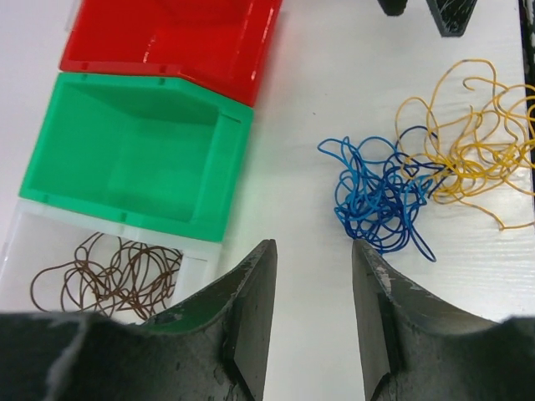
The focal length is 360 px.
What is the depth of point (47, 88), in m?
0.451
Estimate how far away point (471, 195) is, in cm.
27.7
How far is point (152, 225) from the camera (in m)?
0.273
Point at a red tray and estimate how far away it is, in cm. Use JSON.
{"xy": [198, 41], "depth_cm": 38.6}
